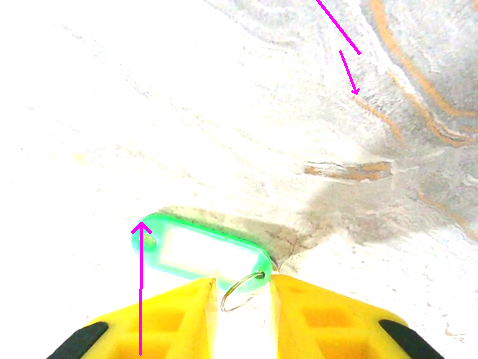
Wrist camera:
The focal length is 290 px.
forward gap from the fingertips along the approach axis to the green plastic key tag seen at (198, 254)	0.008 m
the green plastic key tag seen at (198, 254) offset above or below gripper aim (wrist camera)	Up 0.008 m
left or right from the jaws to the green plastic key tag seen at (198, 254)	Left
